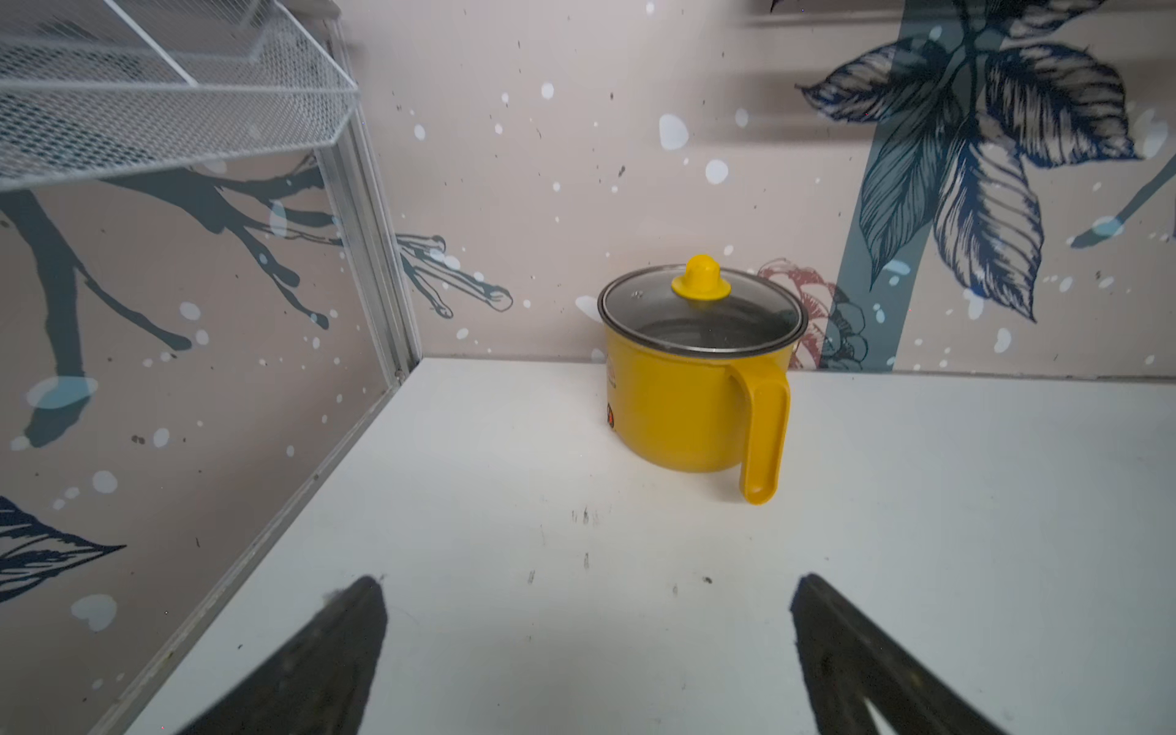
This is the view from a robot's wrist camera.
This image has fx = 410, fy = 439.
Looking at the yellow lidded pot, how wide is it in millimeters?

Approx. 141 mm.

Depth of the yellow lidded pot from the viewer in millimeters?

Approx. 310 mm.

